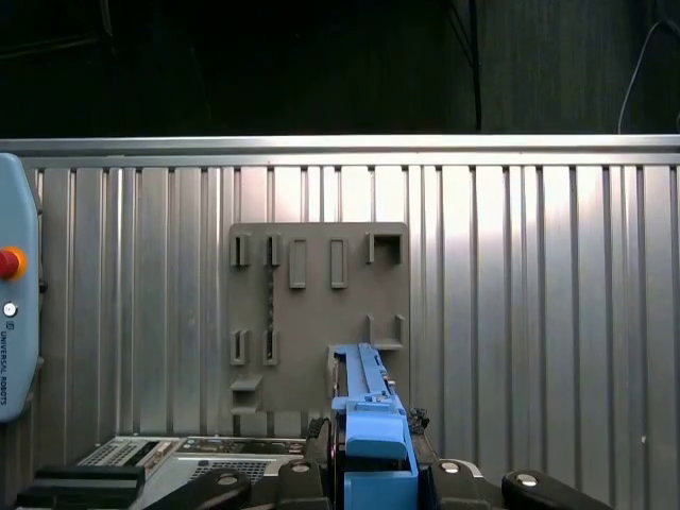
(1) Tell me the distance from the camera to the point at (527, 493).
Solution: 0.099m.
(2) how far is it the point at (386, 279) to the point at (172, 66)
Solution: 1.177m.
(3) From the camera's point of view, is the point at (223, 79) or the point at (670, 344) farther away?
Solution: The point at (223, 79).
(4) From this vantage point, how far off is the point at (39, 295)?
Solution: 0.468m.
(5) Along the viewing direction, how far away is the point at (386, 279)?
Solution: 0.479m.
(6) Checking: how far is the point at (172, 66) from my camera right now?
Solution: 1.297m.
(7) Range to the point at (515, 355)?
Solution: 0.484m.
